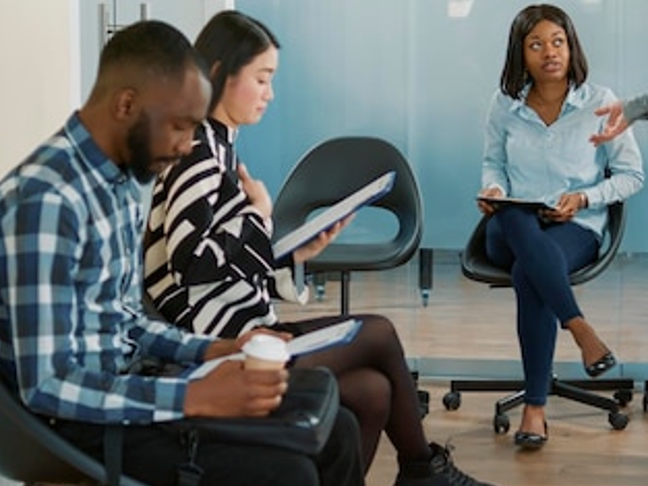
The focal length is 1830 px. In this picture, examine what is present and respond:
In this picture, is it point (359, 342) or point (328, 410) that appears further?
point (359, 342)

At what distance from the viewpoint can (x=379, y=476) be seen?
5151 mm

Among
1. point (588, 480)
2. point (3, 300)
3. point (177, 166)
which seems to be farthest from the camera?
point (588, 480)

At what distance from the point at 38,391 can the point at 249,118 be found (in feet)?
3.70

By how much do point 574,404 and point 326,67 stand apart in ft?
4.89

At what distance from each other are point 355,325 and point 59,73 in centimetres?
125

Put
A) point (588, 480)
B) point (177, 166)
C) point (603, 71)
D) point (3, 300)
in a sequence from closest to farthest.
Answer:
point (3, 300) < point (177, 166) < point (588, 480) < point (603, 71)

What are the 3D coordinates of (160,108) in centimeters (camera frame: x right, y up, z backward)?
(-28, 23, -314)

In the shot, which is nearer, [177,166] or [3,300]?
[3,300]

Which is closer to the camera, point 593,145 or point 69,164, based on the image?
point 69,164

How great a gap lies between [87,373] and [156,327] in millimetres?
472

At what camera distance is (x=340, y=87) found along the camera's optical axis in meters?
6.55

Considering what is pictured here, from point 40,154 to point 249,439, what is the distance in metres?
0.61

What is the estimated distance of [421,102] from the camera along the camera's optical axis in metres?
6.51

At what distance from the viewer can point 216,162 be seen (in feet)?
12.5

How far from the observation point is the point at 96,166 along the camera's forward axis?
10.4 feet

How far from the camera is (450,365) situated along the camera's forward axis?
651cm

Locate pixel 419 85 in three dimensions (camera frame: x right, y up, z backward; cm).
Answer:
(34, 56, -650)

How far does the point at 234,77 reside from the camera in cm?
390

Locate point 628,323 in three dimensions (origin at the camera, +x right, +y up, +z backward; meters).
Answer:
(1.07, -0.28, -6.43)

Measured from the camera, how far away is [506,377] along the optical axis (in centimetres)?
646

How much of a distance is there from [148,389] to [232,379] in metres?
0.15

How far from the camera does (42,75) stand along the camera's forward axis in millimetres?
4253
